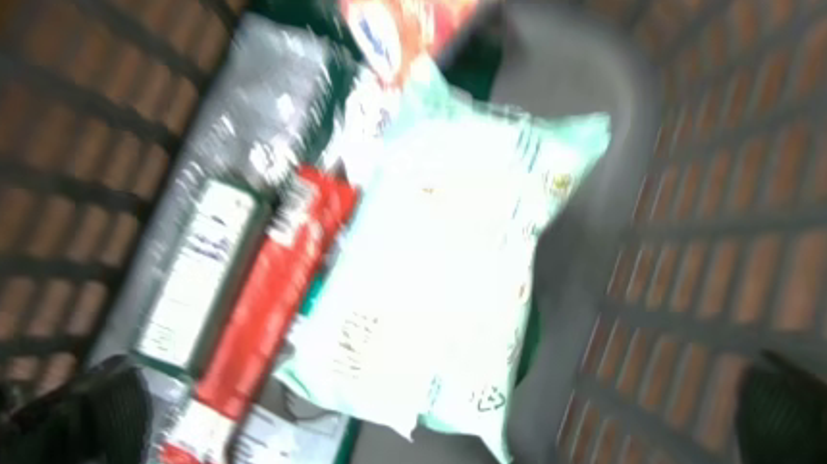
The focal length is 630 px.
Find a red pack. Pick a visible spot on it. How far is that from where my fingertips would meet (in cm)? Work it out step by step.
Where the fingertips would meet: pixel (440, 388), depth ~ 9.5 cm
Red pack: pixel (319, 203), depth ~ 30.0 cm
Ahead = object depth - fingertip depth = 30.0 - 9.5 = 20.5 cm
Right of the fingertips ~ -6.0 cm
Down from the fingertips ~ -1.7 cm
Straight-line distance = sqrt(ahead**2 + right**2 + down**2) = sqrt(20.5**2 + (-6.0)**2 + (-1.7)**2) = 21.4 cm
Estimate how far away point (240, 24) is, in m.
0.325
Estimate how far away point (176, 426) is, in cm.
28.7
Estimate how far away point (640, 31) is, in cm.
30.7
